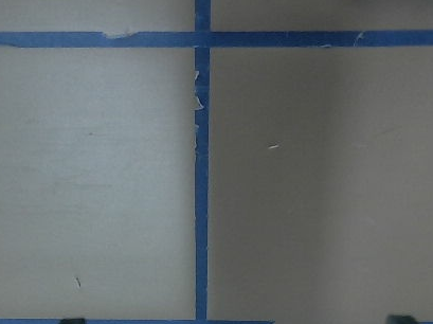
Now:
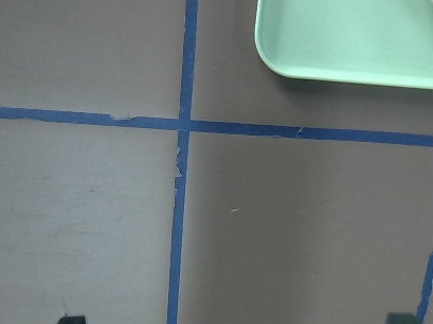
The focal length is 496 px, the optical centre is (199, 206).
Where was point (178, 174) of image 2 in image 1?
[198, 105]
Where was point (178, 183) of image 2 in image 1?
[199, 118]
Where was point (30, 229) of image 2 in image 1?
[20, 185]
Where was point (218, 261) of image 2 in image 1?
[254, 209]
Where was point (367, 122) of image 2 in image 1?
out of view
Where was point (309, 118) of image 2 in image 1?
[372, 17]
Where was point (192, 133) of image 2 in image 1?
[213, 50]
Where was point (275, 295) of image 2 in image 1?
[325, 245]
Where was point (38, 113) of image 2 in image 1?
[8, 37]
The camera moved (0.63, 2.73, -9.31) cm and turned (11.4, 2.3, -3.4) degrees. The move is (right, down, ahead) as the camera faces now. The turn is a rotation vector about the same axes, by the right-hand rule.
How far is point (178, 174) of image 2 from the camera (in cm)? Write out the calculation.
Same point in image 1: (198, 105)
Lens distortion: small
With the camera's turn undone = (198, 105) rotated by (-11.4, -2.3, 3.4) degrees = (181, 205)
Parallax in y = 205 − 174 = 31 px
Pixels from centre = 205 − 206 = -1 px
Depth = (focal length × move down − pixels from centre × move ahead) / parallax = (496 × 2.73 − (-1) × (-9.31)) / 31 = (1354.08 − 9.31) / 31 = 1344.77 / 31 = 43.4 cm
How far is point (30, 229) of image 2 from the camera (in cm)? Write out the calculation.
Same point in image 1: (20, 185)
Lens distortion: small
With the camera's turn undone = (20, 185) rotated by (-11.4, -2.3, 3.4) degrees = (-6, 273)
Parallax in y = 273 − 229 = 44 px
Pixels from centre = 273 − 206 = 67 px
Depth = (focal length × move down − pixels from centre × move ahead) / parallax = (496 × 2.73 − 67 × (-9.31)) / 44 = (1354.08 − (-623.77)) / 44 = 1977.85 / 44 = 45.0 cm
